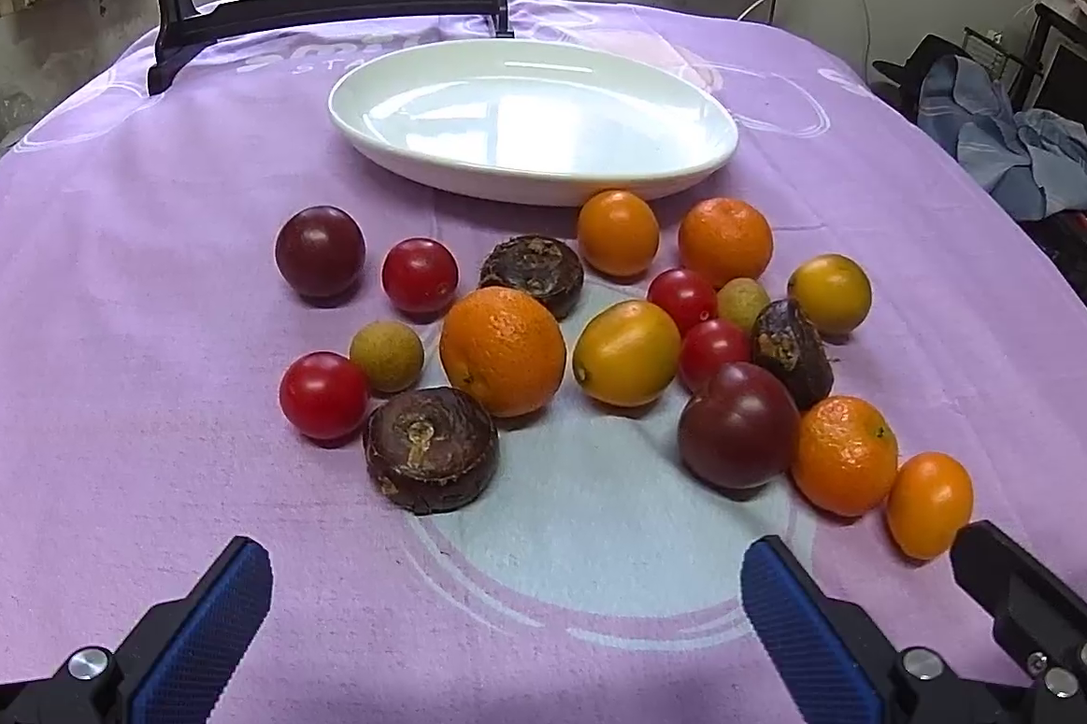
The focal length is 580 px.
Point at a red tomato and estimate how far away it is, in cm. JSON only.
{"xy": [323, 390], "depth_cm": 17.9}
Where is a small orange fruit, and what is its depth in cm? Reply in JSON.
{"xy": [500, 339], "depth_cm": 18.2}
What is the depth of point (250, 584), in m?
0.100
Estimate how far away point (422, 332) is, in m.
0.232
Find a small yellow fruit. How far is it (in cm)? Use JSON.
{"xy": [385, 352], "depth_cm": 19.6}
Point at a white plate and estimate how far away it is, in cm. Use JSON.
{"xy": [505, 120], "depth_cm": 35.8}
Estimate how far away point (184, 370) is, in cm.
21.0
